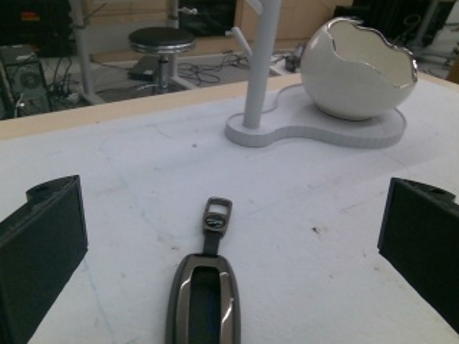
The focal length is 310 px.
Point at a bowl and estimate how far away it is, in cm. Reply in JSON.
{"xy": [357, 70], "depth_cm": 33.3}
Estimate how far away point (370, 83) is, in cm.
33.5
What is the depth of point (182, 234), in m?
0.242
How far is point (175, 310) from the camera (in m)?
0.175
